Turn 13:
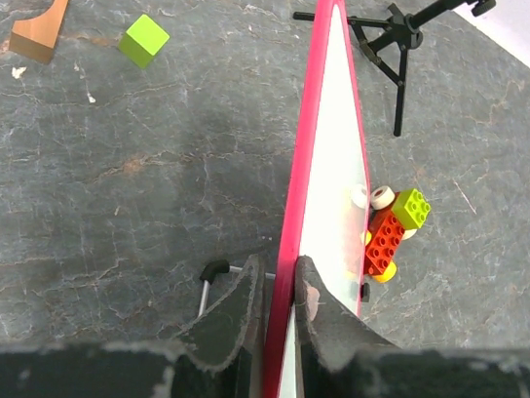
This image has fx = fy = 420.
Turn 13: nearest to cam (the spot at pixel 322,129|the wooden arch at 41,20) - The spot at pixel 322,129.
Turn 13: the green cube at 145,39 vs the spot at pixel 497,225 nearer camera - The green cube at 145,39.
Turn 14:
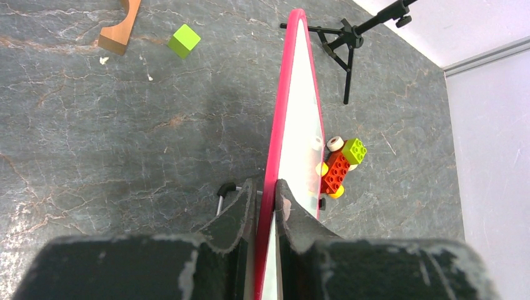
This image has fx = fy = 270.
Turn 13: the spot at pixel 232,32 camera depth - 404 mm.
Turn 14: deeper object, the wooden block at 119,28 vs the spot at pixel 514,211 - The spot at pixel 514,211.
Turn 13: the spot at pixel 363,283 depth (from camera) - 429 mm.
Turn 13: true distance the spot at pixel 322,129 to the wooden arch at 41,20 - 231 mm.
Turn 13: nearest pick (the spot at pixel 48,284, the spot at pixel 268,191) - The spot at pixel 48,284.
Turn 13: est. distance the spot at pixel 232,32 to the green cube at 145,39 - 106 mm.
